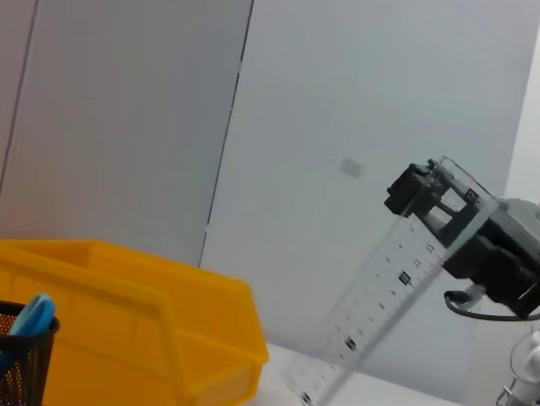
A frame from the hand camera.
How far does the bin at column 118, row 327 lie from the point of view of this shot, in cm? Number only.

47.6

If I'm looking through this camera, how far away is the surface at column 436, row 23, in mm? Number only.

829

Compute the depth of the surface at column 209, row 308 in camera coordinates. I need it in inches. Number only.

23.1

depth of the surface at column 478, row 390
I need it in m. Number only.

2.280

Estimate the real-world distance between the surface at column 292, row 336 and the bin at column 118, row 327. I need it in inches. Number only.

17.3

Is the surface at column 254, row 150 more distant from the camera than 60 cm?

Yes

